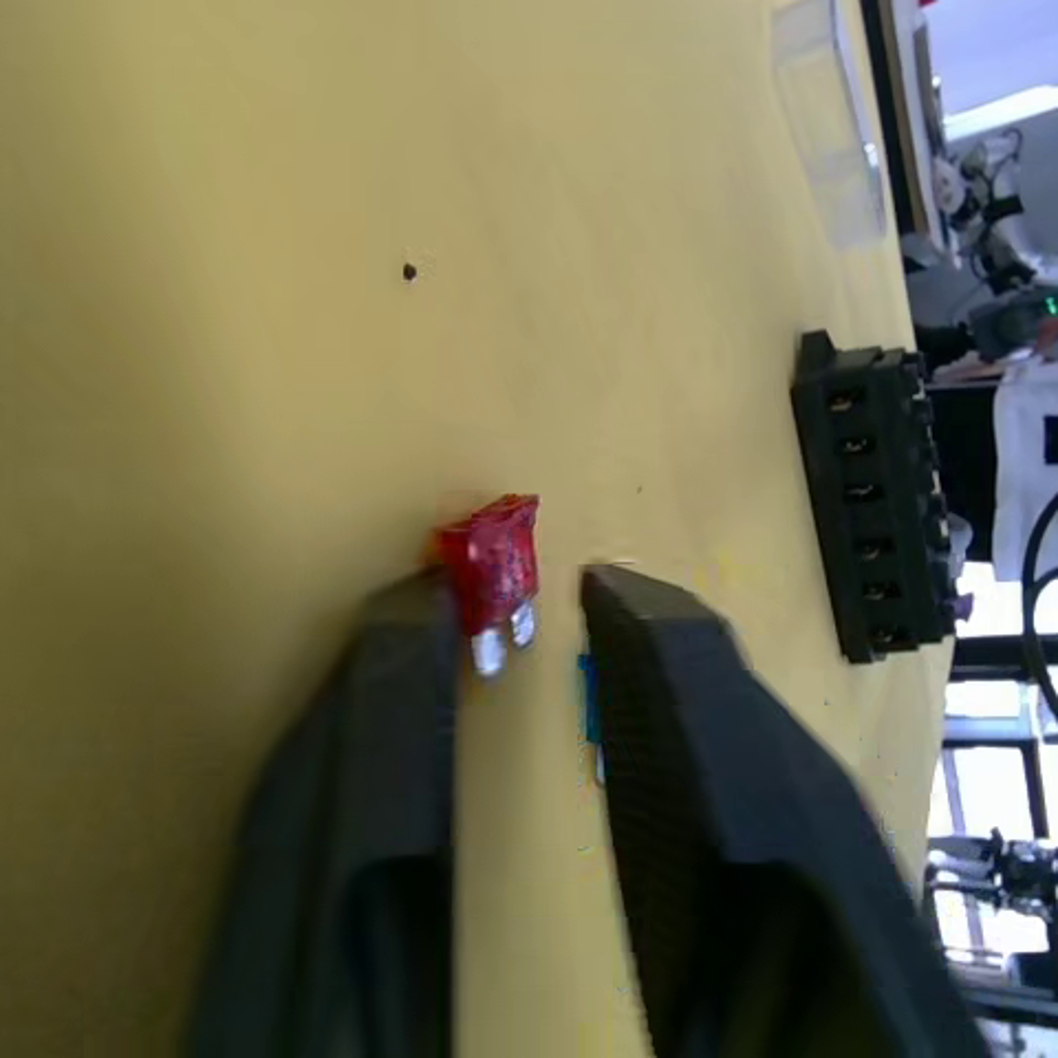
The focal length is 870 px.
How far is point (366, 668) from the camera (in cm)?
7.5
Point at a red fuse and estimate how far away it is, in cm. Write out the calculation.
Location: (490, 565)
Opposite edges: (487, 505), (487, 675)
Apparent size = 675 − 505 = 170 px
Physical size ≈ 2.0 cm
Depth = focal length × physical size ÷ apparent size = 870 × 2.0 ÷ 170 = 10.2 cm
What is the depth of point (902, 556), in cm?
26.0
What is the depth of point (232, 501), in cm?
7.8
